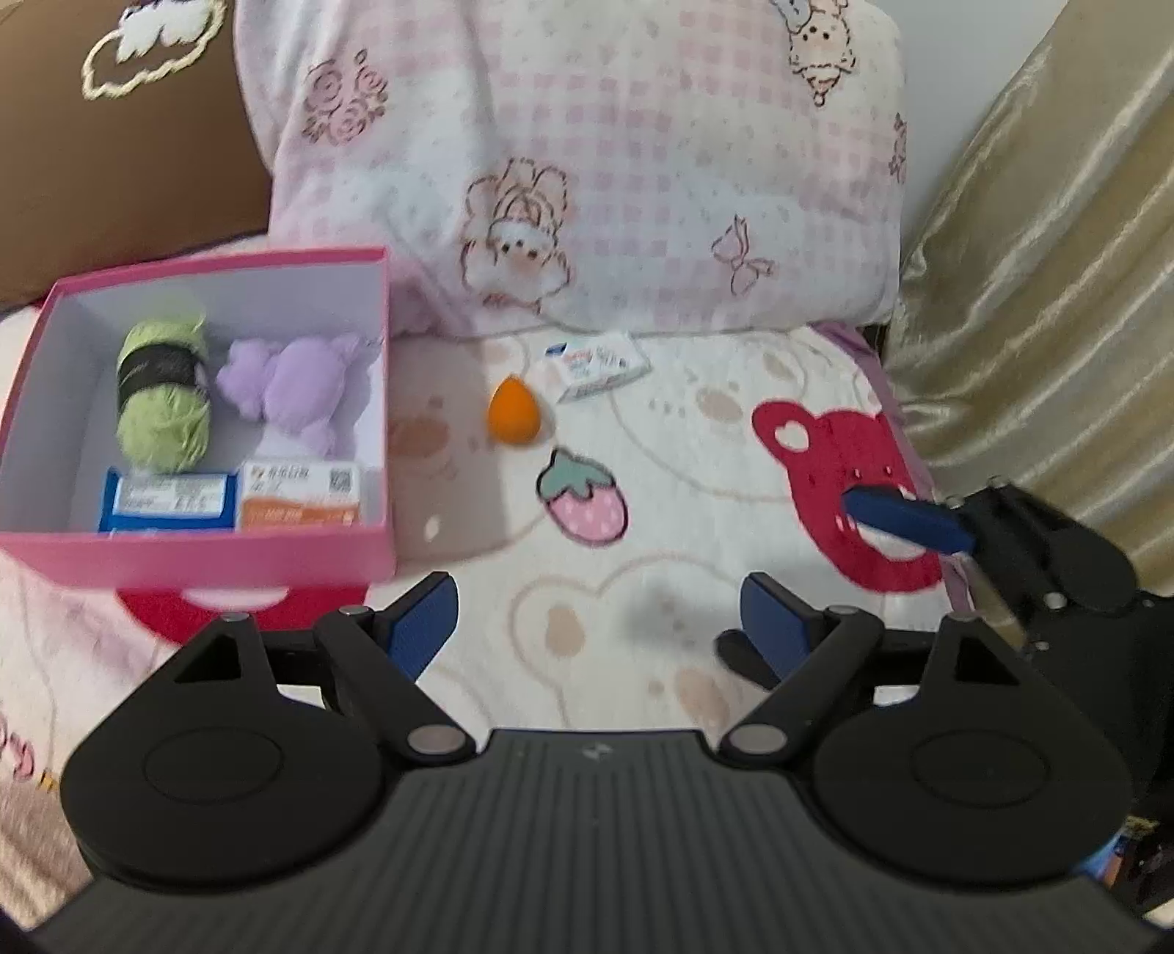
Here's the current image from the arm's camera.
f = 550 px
I need the width of the strawberry at column 580, row 494. Answer: 7.7 centimetres
Next, the distance between the pink-checked pillow at column 601, row 164 and the orange teardrop makeup sponge at column 515, row 419. Answer: 22.3 centimetres
Of the strawberry at column 580, row 494 and the purple plush at column 291, row 385, which lies nearer to the camera? Answer: the purple plush
What gripper opening do I need for the orange teardrop makeup sponge at column 515, row 419? Answer: 3.9 centimetres
